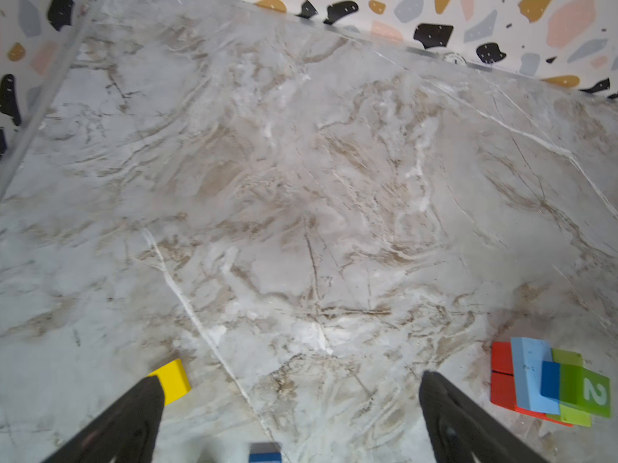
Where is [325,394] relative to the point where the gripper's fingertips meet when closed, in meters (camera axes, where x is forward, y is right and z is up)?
(0.167, 0.022, -0.099)

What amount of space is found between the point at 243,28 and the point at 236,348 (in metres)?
0.407

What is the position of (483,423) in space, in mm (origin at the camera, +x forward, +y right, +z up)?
(69, 45, -47)

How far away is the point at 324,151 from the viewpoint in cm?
34.5

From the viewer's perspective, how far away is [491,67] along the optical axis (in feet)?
1.516

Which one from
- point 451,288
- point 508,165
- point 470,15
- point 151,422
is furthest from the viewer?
point 470,15

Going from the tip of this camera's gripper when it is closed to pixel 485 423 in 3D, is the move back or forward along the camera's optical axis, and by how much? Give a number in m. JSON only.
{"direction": "back", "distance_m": 0.023}

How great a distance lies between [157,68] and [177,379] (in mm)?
356

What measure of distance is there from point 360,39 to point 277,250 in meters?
0.336

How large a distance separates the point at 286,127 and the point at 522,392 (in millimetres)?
366

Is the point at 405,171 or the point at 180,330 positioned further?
the point at 405,171

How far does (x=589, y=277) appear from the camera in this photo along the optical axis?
351 mm

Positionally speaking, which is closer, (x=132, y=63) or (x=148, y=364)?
(x=148, y=364)

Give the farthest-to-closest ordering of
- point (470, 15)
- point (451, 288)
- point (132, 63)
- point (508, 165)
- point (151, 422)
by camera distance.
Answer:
point (470, 15) > point (508, 165) > point (132, 63) > point (451, 288) > point (151, 422)

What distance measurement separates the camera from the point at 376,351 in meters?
0.280

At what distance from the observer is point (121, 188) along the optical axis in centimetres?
28.7

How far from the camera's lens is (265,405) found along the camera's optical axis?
9.71 inches

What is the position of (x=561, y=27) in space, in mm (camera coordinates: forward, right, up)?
(413, 359, 273)

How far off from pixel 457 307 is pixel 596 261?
211 millimetres

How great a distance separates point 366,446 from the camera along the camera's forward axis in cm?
25.1

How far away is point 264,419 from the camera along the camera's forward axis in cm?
24.3

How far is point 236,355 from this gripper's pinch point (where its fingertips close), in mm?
188

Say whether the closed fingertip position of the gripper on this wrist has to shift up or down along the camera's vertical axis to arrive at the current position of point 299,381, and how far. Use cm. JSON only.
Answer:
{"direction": "down", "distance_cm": 8.7}

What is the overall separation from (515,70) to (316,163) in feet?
1.305

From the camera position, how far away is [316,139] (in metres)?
0.348

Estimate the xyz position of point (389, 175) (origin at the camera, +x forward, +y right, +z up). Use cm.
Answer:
(34.9, 10.2, 6.6)
